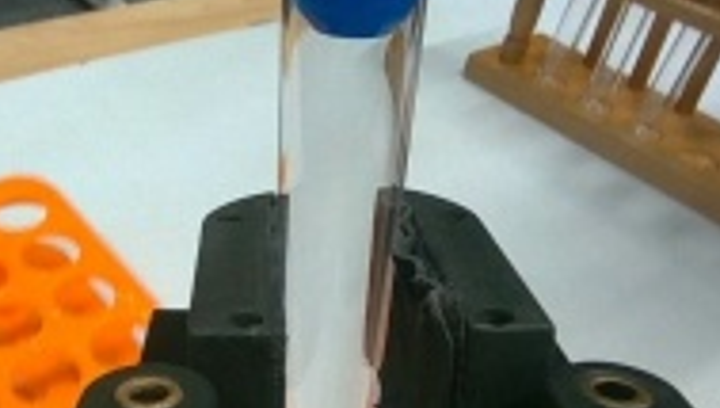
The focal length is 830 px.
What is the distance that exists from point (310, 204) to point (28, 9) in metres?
1.998

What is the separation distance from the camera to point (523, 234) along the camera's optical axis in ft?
1.231

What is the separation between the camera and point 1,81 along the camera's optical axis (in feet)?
1.328

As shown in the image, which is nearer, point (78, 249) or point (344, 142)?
point (344, 142)

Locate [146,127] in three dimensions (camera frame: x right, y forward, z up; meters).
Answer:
(-0.104, 0.393, 0.037)

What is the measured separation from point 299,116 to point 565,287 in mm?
294

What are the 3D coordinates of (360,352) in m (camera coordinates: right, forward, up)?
(0.000, 0.083, -0.015)

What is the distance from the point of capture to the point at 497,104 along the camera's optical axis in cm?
47.1

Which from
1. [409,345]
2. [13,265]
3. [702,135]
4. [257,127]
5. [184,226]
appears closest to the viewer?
[409,345]

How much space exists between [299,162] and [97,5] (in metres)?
1.983

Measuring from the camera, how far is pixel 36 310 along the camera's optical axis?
0.220 m

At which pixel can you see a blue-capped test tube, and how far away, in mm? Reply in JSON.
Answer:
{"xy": [344, 219], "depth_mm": 76}

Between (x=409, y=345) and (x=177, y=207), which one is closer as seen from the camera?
(x=409, y=345)

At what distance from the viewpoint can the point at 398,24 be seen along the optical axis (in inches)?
2.63

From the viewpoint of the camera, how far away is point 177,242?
1.077 feet

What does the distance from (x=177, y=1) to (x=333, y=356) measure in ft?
1.723

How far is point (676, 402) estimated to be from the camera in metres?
0.074

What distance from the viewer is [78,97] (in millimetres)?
406
